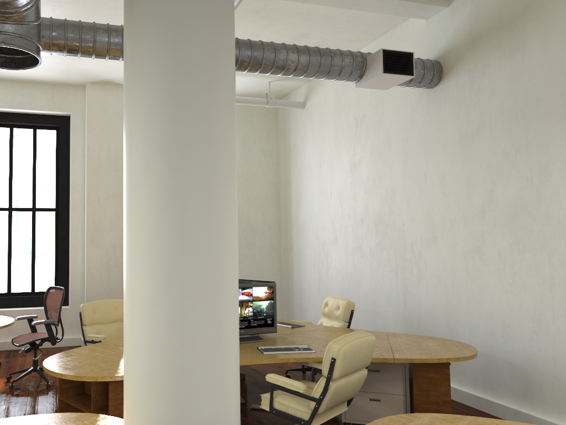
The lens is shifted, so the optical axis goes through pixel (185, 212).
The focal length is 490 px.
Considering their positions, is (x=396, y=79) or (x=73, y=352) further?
(x=396, y=79)

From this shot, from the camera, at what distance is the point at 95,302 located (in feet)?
19.4

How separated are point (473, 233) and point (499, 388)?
1.52 m

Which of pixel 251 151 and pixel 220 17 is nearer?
pixel 220 17

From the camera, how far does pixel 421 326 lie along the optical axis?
19.0 ft

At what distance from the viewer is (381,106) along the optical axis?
6533mm

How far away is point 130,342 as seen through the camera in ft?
6.81

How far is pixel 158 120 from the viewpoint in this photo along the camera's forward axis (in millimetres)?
2034

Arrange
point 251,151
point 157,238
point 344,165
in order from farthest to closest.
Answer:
point 251,151 > point 344,165 > point 157,238

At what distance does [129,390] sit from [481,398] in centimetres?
443

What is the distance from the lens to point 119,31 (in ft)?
14.9

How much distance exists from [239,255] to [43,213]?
7.93 meters

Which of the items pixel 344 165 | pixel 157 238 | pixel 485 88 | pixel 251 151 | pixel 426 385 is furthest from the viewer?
pixel 251 151

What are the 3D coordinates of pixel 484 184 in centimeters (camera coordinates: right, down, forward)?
(303, -29, 497)

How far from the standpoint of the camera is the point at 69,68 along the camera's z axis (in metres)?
7.65

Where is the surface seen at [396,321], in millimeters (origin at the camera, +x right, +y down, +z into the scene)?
(2675, 1384, 6215)

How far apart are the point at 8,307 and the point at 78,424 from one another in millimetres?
6048

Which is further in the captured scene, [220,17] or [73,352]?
[73,352]

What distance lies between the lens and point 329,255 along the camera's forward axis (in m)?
7.70

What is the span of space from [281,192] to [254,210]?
62cm

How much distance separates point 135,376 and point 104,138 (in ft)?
22.0

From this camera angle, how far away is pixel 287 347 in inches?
175

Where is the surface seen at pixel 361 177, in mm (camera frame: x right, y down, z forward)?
(2492, -489, 6937)
